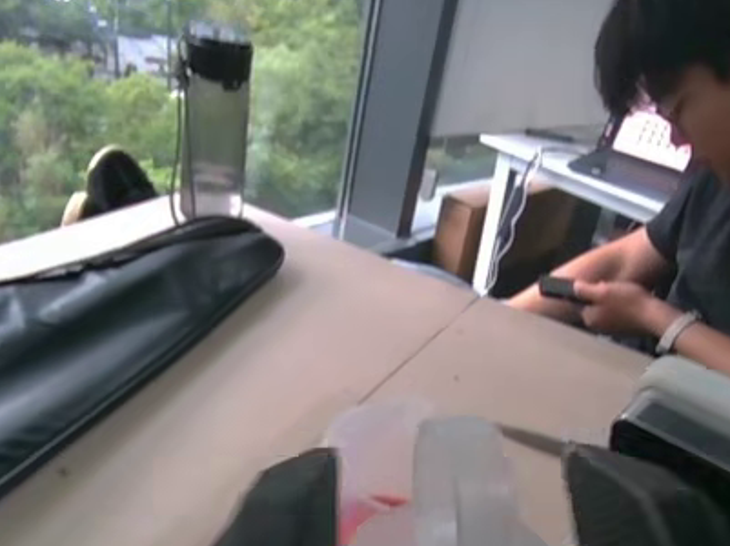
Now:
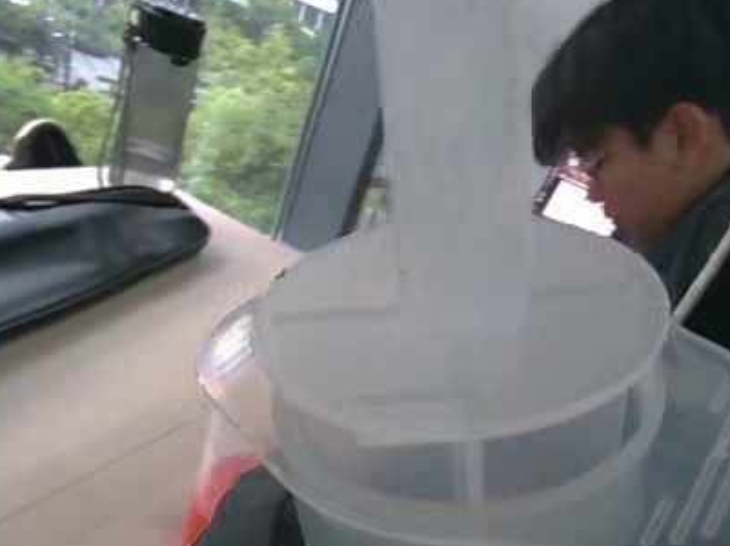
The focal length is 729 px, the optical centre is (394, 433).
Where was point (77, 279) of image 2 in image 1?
[171, 330]
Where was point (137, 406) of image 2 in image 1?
[243, 455]
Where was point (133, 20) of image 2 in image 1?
[184, 52]
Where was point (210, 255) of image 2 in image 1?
[287, 272]
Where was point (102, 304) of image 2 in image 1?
[196, 349]
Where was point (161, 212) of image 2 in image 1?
[234, 240]
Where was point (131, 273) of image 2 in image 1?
[217, 312]
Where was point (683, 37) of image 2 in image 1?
out of view
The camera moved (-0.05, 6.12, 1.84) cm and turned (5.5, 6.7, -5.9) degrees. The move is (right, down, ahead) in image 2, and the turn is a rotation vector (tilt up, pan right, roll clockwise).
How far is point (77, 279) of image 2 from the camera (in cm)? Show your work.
Match in image 1: (171, 330)
Lens distortion: small
Without the rotation = (171, 330) rotated by (-5.5, -6.7, 5.9) degrees = (86, 370)
Parallax in y = 370 − 279 = 91 px
Pixels from centre = 370 − 433 = -63 px
Depth = (focal length × move down − pixels from centre × move ahead) / parallax = (729 × 6.12 − (-63) × 1.84) / 91 = (4461.48 − (-115.92)) / 91 = 4577.4 / 91 = 50.3 cm
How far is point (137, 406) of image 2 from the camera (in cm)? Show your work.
Match in image 1: (243, 455)
Lens distortion: small
Without the rotation = (243, 455) rotated by (-5.5, -6.7, 5.9) degrees = (145, 506)
Parallax in y = 506 − 406 = 100 px
Pixels from centre = 506 − 433 = 73 px
Depth = (focal length × move down − pixels from centre × move ahead) / parallax = (729 × 6.12 − 73 × 1.84) / 100 = (4461.48 − 134.32) / 100 = 4327.16 / 100 = 43.3 cm
